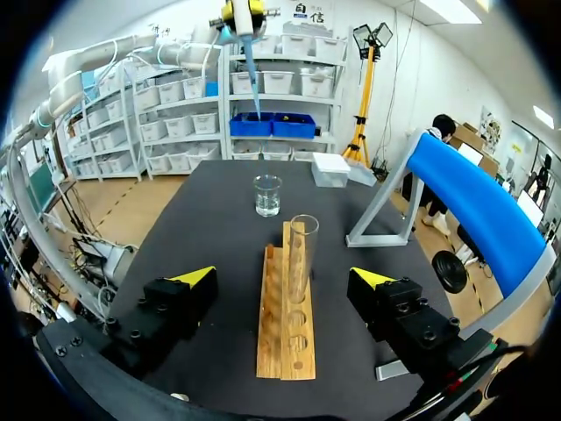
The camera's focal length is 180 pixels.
<question>What's the distance from my viewpoint to the surface at (223, 131)? (Unit: cm)</question>
<answer>Roughly 172.9 centimeters.</answer>
<question>What's the depth of the surface at (429, 193) in this frame? (Unit: cm)</question>
<answer>Roughly 119.5 centimeters.</answer>
<question>Is the gap between the camera and the surface at (157, 246) smaller than 20 centimeters?</question>
<answer>No.</answer>
<question>How far off is the surface at (429, 193) from the surface at (348, 71)? (Unit: cm)</question>
<answer>Roughly 164.1 centimeters.</answer>
<question>How far does the surface at (370, 186) lie from the point of view of this shot? (Unit: cm)</question>
<answer>Roughly 59.5 centimeters.</answer>
<question>I wonder if the surface at (129, 164) is further away from the camera than the surface at (348, 71).</question>
<answer>Yes.</answer>
<question>what depth is the surface at (410, 254) at
(Unit: cm)</question>
<answer>Roughly 35.3 centimeters.</answer>
